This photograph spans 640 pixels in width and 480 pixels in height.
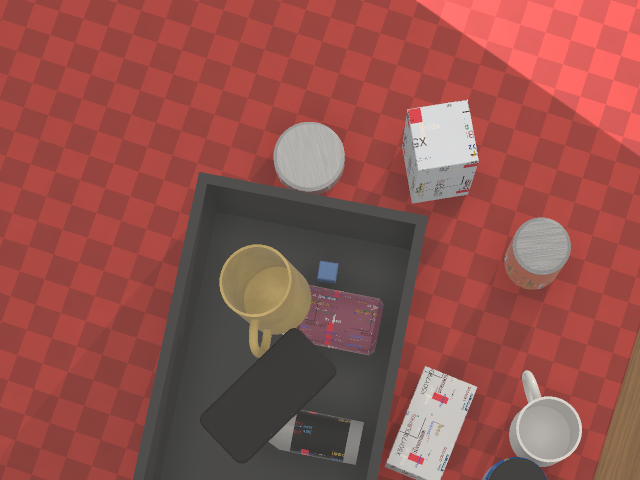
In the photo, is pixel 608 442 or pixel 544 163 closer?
pixel 544 163

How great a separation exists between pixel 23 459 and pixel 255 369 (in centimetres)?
31.7

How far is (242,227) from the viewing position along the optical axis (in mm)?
2294

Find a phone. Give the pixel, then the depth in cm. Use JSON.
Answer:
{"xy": [268, 395], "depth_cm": 213.6}

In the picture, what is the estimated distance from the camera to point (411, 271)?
211.3 centimetres

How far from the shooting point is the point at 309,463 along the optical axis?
2244 millimetres

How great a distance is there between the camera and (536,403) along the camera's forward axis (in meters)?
2.204

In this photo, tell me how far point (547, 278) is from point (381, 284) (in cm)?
20.5

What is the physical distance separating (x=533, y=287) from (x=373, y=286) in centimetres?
18.9

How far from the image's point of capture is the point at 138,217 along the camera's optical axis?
90.57 inches

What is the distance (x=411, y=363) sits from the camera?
89.22 inches

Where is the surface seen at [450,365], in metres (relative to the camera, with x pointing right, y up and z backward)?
(0.154, -0.148, -2.265)

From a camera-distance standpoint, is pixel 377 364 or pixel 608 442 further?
pixel 608 442

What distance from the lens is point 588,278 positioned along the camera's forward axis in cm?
228.1

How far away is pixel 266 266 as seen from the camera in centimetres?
221.5

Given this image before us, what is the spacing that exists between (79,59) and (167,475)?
0.517 meters

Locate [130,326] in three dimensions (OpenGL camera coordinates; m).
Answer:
(-0.225, -0.103, -2.278)

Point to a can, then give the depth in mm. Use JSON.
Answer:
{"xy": [309, 158], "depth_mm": 2275}

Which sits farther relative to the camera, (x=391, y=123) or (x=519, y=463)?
(x=391, y=123)
